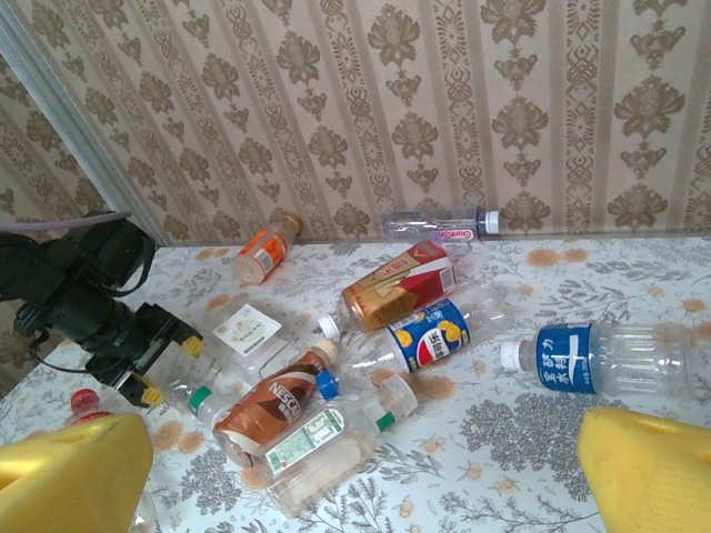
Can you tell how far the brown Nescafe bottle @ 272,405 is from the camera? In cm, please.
approx. 44.5 cm
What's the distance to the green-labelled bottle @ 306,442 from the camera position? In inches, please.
approx. 15.5 in
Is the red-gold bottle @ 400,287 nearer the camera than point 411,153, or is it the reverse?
the red-gold bottle @ 400,287
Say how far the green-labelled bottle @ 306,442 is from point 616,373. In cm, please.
approx. 29.1 cm
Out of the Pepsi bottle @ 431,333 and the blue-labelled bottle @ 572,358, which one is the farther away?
the Pepsi bottle
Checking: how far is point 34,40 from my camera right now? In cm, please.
approx. 73.3 cm
